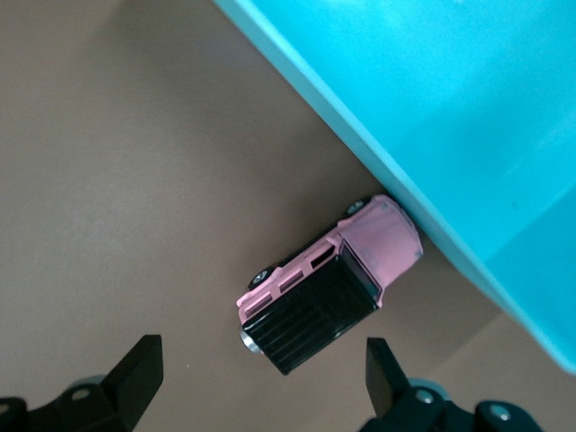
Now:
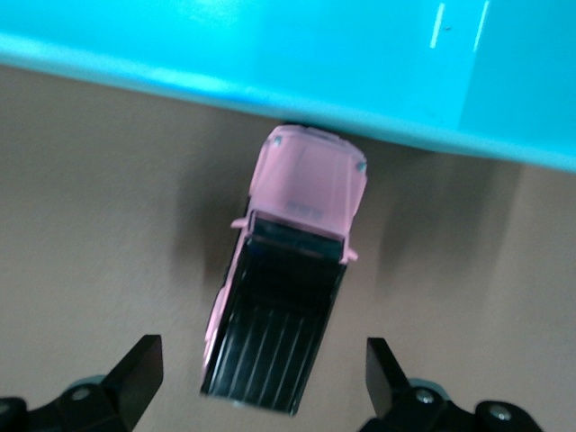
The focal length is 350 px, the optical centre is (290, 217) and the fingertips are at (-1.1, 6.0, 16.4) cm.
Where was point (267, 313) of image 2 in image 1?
[316, 305]
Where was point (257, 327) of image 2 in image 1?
[305, 309]
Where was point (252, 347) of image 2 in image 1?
[293, 319]
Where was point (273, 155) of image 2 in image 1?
[374, 213]
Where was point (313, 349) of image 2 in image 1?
[326, 342]
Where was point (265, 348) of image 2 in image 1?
[300, 324]
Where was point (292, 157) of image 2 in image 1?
[385, 222]
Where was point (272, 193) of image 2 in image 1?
[359, 236]
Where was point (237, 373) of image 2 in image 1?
[273, 328]
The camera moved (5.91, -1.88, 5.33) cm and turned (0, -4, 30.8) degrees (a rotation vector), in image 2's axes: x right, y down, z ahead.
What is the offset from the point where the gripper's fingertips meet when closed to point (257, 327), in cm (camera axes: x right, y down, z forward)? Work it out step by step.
In image 1: (305, 309)
Lens distortion: small
Corrected for the turn = (305, 309) rotated by (0, 4, -30.8) degrees = (374, 283)
Parallax in x = 374 − 257 = 117 px
Pixels from centre = 374 − 290 = 84 px
Depth = (focal length × move right − pixels from centre × move ahead) / parallax = (350 × 5.91 − 84 × 5.33) / 117 = (2068.5 − 447.72) / 117 = 1620.78 / 117 = 13.9 cm
Right of the camera = (x − centre x) × depth / focal length = (257 − 290) × 13.9 / 350 = -1.3 cm
Down from the camera = (y − centre y) × depth / focal length = (327 − 217) × 13.9 / 350 = 4.4 cm
From the fingertips = (right, down, depth) − fingertips = (-1.3, 4.4, 13.9) − (-1.1, 6.0, 16.4) = (-0.2, -1.6, -2.5) cm
Would closing now pinch that exact spot? no
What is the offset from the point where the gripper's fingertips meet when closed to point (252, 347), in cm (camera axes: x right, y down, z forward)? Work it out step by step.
In image 1: (293, 319)
Lens distortion: small
Corrected for the turn = (293, 319) rotated by (0, 4, -30.8) degrees = (369, 297)
Parallax in x = 369 − 252 = 117 px
Pixels from centre = 369 − 290 = 79 px
Depth = (focal length × move right − pixels from centre × move ahead) / parallax = (350 × 5.91 − 79 × 5.33) / 117 = (2068.5 − 421.07) / 117 = 1647.43 / 117 = 14.1 cm
Right of the camera = (x − centre x) × depth / focal length = (252 − 290) × 14.1 / 350 = -1.5 cm
Down from the camera = (y − centre y) × depth / focal length = (347 − 217) × 14.1 / 350 = 5.2 cm
From the fingertips = (right, down, depth) − fingertips = (-1.5, 5.2, 14.1) − (-1.1, 6.0, 16.4) = (-0.4, -0.8, -2.3) cm
Would closing now pinch that exact spot? yes
